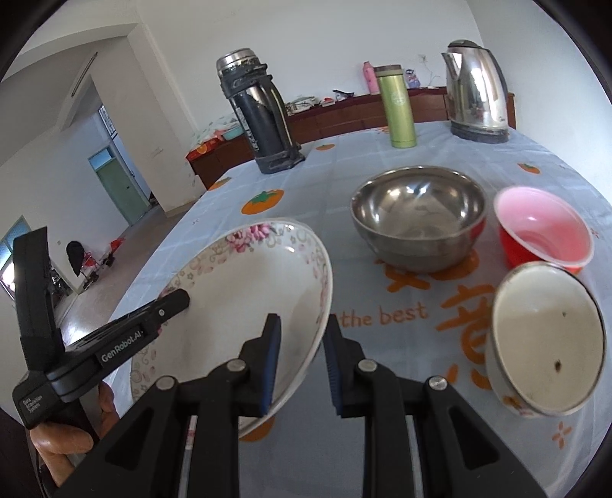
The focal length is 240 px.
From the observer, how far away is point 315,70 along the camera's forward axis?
5.932 ft

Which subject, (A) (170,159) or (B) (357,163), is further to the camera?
(A) (170,159)

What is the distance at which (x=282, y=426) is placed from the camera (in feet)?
0.457

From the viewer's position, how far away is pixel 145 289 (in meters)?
0.366

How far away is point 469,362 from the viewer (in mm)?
120

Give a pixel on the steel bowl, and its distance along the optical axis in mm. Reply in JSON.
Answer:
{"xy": [419, 214], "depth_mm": 204}

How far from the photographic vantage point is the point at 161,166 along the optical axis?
302.5cm

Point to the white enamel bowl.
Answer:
(547, 340)

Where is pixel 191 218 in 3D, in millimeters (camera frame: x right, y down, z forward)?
(-273, -111, 543)

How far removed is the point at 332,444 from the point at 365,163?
0.442 meters

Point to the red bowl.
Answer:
(542, 229)

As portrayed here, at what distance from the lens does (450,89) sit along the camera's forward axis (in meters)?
0.346

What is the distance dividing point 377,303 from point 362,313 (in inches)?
0.62

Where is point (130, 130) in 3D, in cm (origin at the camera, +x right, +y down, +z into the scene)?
(-272.1, -212.3, 259.9)

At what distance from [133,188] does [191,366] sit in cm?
663.2

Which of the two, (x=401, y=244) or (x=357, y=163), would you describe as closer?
(x=401, y=244)

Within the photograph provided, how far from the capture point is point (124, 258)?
10.856 ft

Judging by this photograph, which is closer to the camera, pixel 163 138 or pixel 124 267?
pixel 163 138

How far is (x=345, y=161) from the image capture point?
0.454 m

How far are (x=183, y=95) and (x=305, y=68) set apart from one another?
162.3 cm
